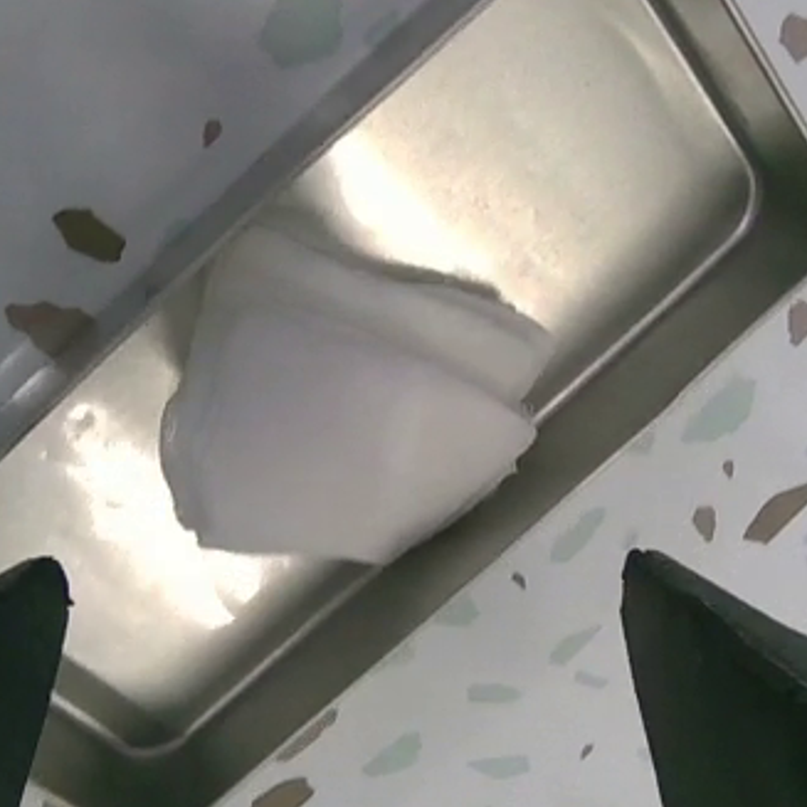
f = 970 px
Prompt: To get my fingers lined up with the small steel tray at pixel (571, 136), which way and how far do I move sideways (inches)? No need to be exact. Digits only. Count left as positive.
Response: -2

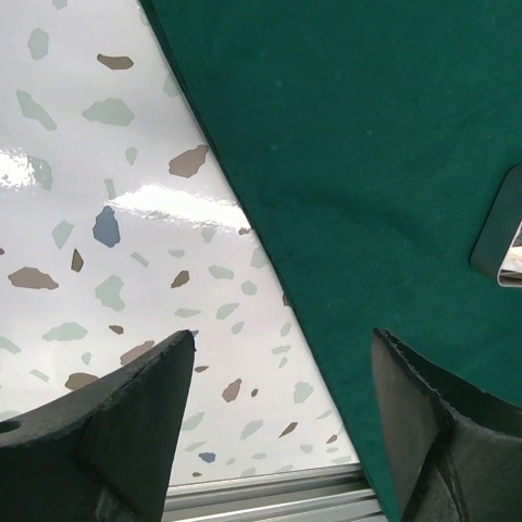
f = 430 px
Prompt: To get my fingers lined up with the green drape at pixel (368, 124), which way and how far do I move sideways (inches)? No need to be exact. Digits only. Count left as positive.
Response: -2

